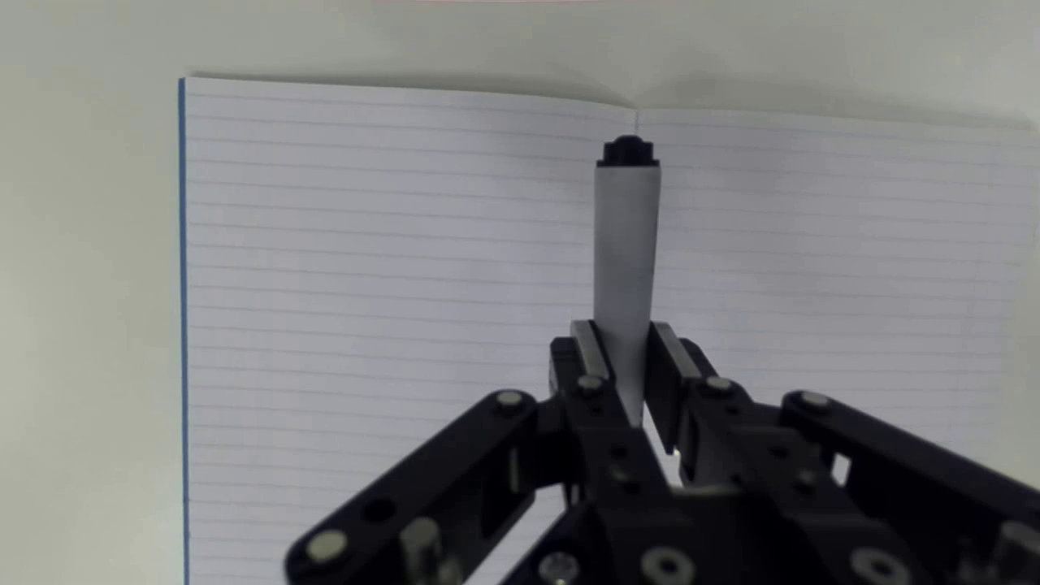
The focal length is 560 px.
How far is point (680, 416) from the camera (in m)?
0.137
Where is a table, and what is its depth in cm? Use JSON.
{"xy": [89, 326], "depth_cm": 21.7}
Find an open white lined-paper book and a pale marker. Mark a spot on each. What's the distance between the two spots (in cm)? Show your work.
Open white lined-paper book: at (365, 284), depth ~ 22.0 cm
Pale marker: at (625, 239), depth ~ 14.8 cm
Offset across the image ~ 8.9 cm
Depth offset = 22.0 - 14.8 = 7.2 cm
Distance = sqrt(offset across the image**2 + depth offset**2) = sqrt(8.9**2 + 7.2**2) = 11.4 cm
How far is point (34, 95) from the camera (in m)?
0.206
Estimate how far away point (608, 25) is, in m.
0.217
